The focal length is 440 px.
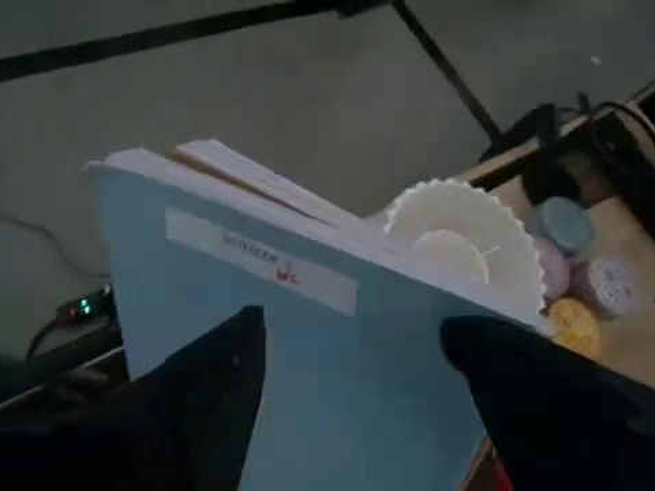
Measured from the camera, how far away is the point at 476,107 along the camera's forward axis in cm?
171.5

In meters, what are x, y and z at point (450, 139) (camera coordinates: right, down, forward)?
(0.446, -0.383, 1.606)

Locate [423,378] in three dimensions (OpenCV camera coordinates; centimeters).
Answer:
(2.6, 3.7, 12.1)

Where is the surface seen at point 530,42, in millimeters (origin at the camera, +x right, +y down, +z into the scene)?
(906, -906, 1980)

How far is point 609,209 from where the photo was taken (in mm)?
591

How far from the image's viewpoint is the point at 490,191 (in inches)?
19.82

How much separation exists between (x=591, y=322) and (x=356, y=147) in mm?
1123

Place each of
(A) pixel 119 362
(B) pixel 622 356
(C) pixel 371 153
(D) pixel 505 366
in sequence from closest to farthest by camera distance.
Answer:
(D) pixel 505 366
(A) pixel 119 362
(B) pixel 622 356
(C) pixel 371 153

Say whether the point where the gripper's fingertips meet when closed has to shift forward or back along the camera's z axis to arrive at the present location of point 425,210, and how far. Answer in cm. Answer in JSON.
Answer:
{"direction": "forward", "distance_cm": 18.4}

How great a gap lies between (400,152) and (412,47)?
510 millimetres

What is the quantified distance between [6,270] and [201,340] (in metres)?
1.157

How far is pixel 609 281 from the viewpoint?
1.395 feet

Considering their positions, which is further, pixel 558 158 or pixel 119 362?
pixel 558 158

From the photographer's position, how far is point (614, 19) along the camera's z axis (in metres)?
2.301

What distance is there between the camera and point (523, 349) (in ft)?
0.265

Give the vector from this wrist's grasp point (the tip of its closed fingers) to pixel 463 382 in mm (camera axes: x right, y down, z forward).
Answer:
(27, 16, 7)

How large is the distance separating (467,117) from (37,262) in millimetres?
1474

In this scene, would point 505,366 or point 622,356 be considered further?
point 622,356

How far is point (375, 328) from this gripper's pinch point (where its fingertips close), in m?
0.012

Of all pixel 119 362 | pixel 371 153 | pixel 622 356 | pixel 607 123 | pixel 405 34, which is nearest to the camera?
pixel 119 362

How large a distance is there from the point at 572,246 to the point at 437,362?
0.379m

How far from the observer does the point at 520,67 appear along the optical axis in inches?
74.39

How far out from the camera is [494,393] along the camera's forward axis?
0.089 m

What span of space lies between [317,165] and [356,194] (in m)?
0.151

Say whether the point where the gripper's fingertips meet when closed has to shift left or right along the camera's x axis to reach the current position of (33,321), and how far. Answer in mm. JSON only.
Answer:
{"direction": "left", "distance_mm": 670}

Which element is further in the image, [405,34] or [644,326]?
[405,34]

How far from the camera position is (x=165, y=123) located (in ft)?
4.101
